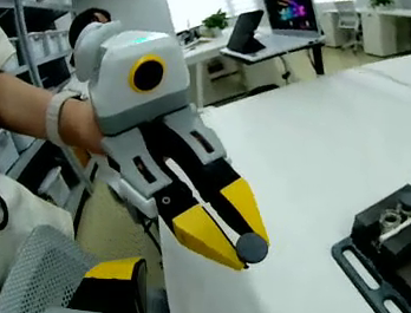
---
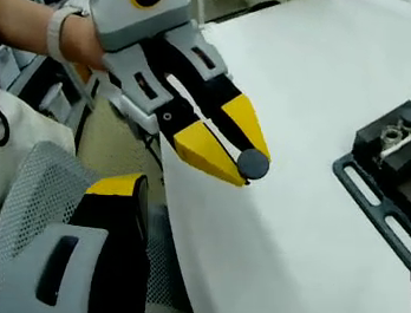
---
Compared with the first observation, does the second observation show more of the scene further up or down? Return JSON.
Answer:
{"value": "down"}
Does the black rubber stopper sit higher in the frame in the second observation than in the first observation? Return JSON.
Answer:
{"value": "yes"}
